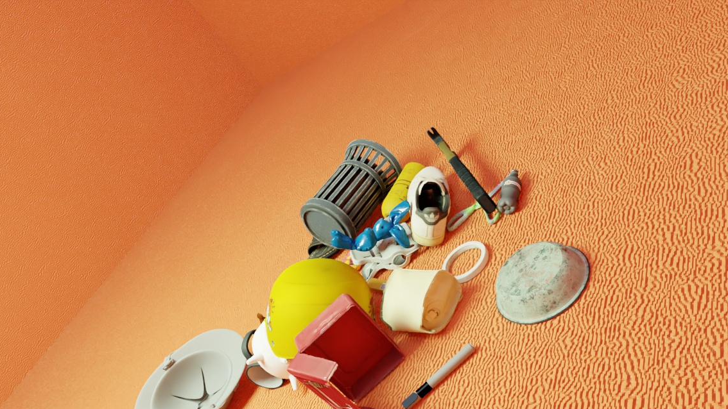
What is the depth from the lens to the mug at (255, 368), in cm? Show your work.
Opposite edges: (246, 334), (276, 388)
Actual span across the view ≈ 12.6 cm
Apparent span = √((276 - 246)² + (388 - 334)²) = 62 px
Focal length ≈ 590 px
Distance = focal length · actual span / apparent span = 590 · 12.6 / 62 = 119.9 cm
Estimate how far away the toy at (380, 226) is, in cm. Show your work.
Opposite edges: (330, 233), (403, 227)
Actual span across the view ≈ 14.9 cm
Apparent span = √((403 - 330)² + (233 - 227)²) = 73 px
Distance = focal length · actual span / apparent span = 590 · 14.9 / 73 = 120.4 cm
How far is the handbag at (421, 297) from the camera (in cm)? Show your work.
Opposite edges: (382, 296), (461, 296)
Actual span across the view ≈ 13.7 cm
Apparent span = 461 - 382 = 79 px
Distance = focal length · actual span / apparent span = 590 · 13.7 / 79 = 102.3 cm
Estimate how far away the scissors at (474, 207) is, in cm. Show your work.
Opposite edges: (447, 228), (501, 188)
Actual span across the view ≈ 13.5 cm
Apparent span = √((501 - 447)² + (228 - 188)²) = 67 px
Distance = focal length · actual span / apparent span = 590 · 13.5 / 67 = 118.9 cm
